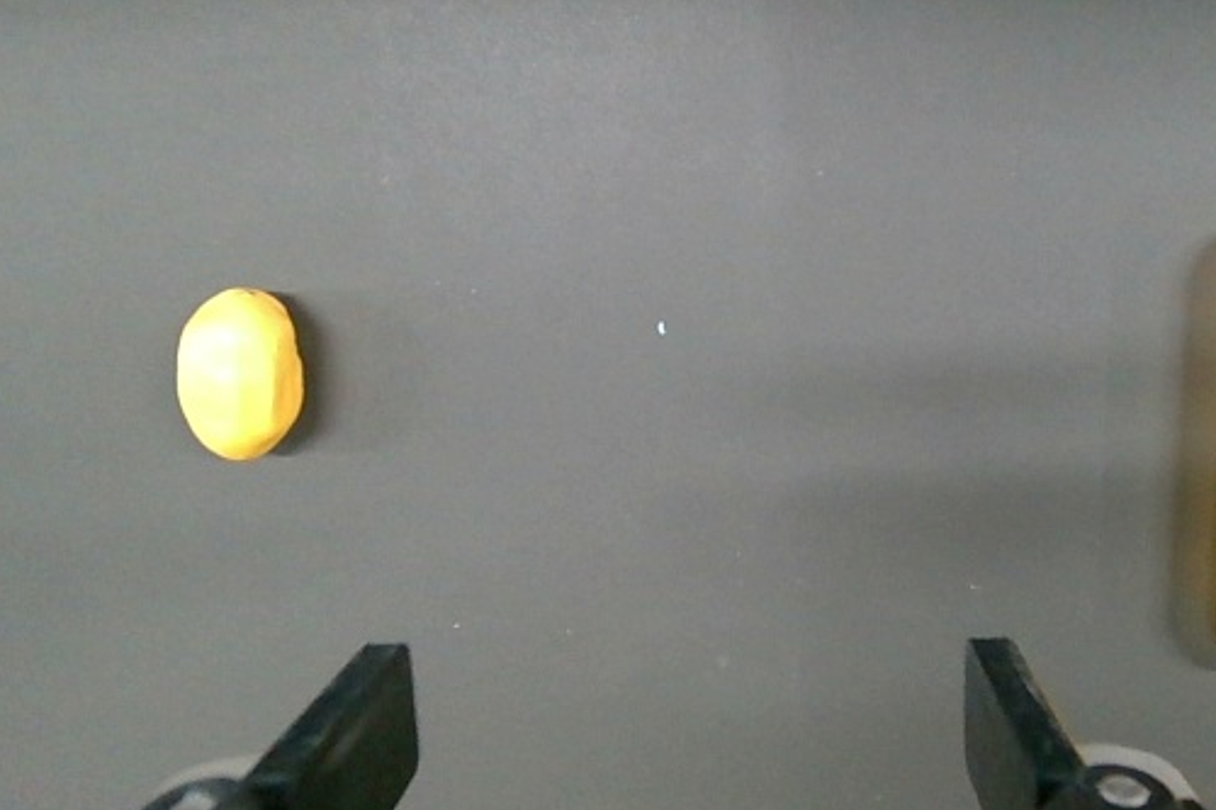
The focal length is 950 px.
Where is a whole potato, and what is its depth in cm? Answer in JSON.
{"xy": [239, 373], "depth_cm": 48.7}
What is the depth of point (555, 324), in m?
0.53
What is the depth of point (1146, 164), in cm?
51.0
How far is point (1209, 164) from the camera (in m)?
0.51
